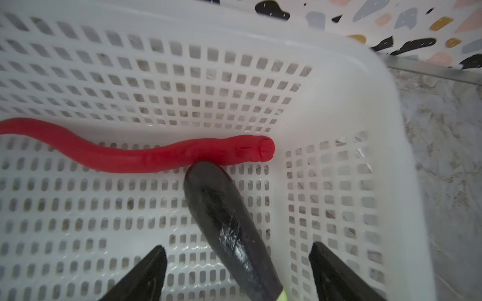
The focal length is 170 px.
> With columns numbered from the left edge, is the column shift that would bring the white basket @ <144, 73> to the centre positive or negative?
positive
> For a loop over y counting up from 0 in top-left-origin pixel coordinates, which is reached first, the long red chili @ <241, 148> or the eggplant?
the long red chili
> Which border of the image, right or left, is nearer to the white basket @ <144, 73>?
left
